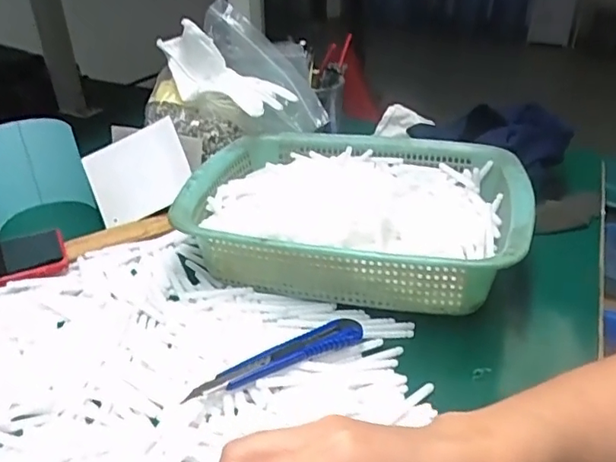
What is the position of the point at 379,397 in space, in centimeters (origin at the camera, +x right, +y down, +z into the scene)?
(5.0, 11.6, 38.9)

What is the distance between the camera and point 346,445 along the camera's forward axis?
235 millimetres

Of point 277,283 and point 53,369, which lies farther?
point 277,283

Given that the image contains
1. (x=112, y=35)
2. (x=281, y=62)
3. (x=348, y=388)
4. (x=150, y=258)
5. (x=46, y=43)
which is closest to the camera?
(x=348, y=388)

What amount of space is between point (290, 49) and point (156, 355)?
389mm

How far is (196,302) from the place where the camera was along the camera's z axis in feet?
1.55

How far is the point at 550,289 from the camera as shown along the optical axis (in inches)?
19.81

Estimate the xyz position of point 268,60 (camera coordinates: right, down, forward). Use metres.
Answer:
(-0.047, -0.203, 0.660)

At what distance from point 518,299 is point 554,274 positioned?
2.48 inches

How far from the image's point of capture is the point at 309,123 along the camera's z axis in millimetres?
639

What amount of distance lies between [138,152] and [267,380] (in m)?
0.31

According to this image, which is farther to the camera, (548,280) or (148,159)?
(148,159)

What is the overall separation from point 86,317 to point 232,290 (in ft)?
0.40

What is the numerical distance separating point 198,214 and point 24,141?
231 mm

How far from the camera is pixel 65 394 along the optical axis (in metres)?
0.39

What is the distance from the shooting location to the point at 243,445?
24.8cm

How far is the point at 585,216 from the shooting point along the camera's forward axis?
574mm

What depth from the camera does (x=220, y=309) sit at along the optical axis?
1.517ft

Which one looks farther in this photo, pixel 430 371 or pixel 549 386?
pixel 430 371

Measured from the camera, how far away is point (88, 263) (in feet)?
1.70

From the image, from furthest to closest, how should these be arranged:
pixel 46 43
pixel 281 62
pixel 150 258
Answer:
pixel 46 43
pixel 281 62
pixel 150 258

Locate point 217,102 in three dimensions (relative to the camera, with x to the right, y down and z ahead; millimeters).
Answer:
(-100, -142, 611)

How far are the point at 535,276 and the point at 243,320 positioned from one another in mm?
268
